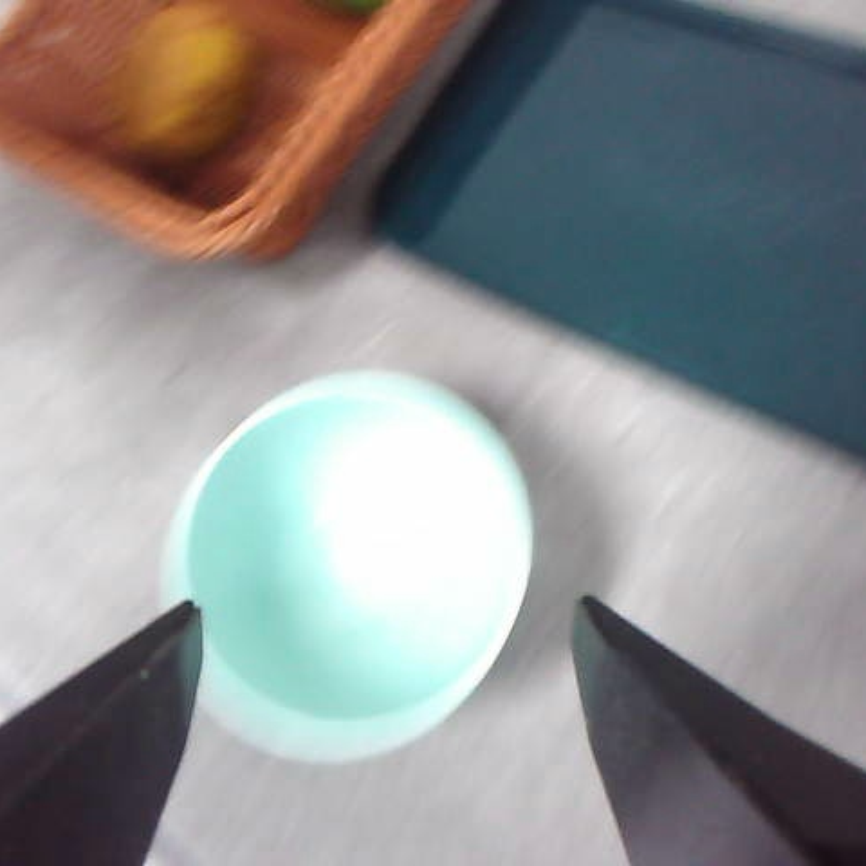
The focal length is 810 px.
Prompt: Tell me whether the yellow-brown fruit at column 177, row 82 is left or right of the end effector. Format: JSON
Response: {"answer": "left"}

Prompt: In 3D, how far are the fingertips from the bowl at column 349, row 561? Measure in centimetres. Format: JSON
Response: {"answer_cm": 19.6}

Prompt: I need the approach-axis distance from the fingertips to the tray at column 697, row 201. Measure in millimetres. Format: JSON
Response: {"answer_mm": 228}

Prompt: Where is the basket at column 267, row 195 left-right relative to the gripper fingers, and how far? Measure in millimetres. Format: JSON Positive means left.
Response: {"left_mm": 46}

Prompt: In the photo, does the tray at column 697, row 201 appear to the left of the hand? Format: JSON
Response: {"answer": false}

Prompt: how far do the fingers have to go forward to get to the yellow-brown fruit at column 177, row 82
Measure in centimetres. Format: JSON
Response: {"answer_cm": 28.3}

